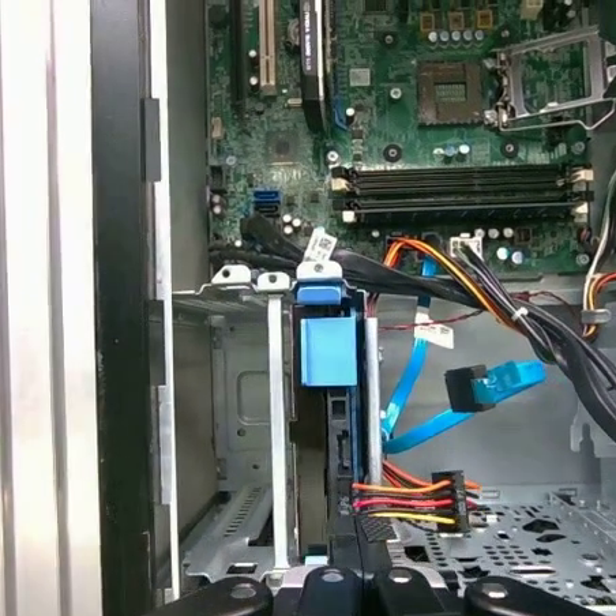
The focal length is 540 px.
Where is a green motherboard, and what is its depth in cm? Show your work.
Position in the image: (413, 85)
Opposite edges: (209, 139), (585, 139)
Size in pixels = 585 - 209 = 376 px
Physical size ≈ 24.1 cm
Depth = focal length * physical size / size in pixels = 540 * 24.1 / 376 = 34.6 cm
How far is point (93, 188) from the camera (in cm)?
19.6
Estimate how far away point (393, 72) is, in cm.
34.9
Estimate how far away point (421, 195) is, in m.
0.343
